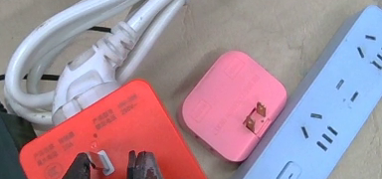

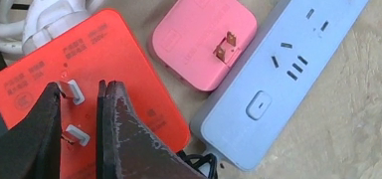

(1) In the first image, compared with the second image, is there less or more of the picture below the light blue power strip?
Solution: less
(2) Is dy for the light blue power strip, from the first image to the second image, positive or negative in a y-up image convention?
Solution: positive
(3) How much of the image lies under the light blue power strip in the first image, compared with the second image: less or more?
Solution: less
